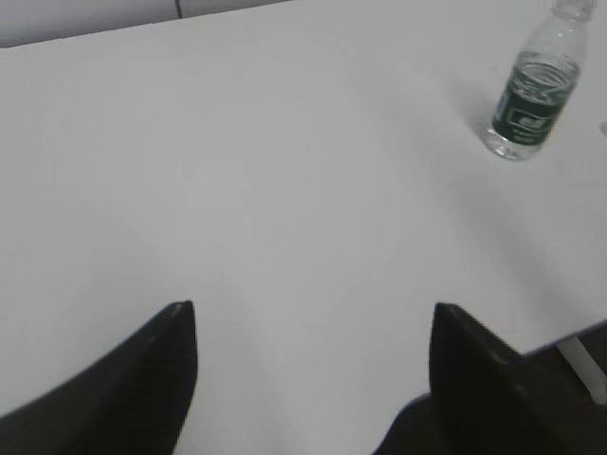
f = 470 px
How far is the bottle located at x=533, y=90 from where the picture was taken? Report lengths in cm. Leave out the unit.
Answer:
45.2
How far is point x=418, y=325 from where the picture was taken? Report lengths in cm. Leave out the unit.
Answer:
38.6
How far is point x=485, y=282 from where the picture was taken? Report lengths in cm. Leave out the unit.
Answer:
41.6
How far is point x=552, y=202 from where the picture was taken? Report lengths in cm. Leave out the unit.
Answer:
47.5
